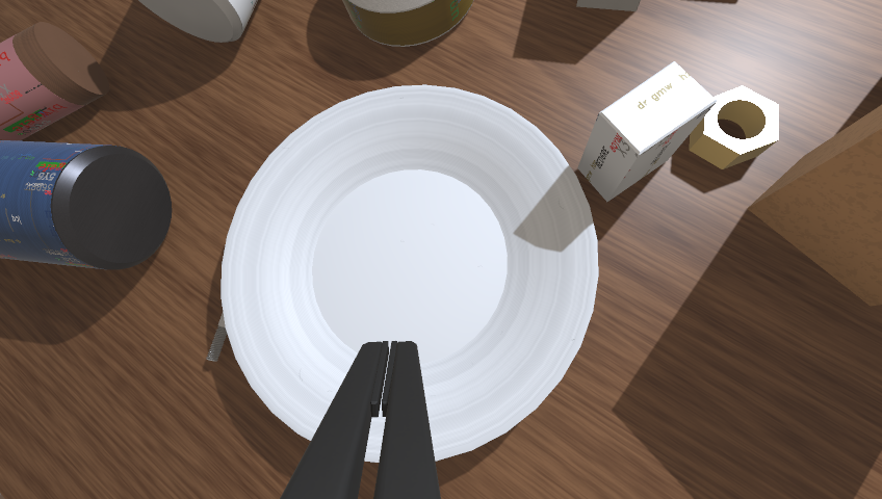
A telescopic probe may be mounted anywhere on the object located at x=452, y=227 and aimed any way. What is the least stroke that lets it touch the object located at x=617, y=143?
Roughly 0.011 metres
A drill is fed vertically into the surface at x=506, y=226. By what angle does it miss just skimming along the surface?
Roughly 68 deg
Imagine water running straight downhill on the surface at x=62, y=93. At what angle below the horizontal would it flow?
Roughly 86 deg
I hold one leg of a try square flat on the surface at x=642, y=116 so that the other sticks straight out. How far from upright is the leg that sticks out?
Roughly 0 deg
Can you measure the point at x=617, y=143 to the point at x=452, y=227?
Roughly 0.089 metres
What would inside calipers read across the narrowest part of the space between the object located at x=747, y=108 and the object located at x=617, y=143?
Roughly 0.013 metres
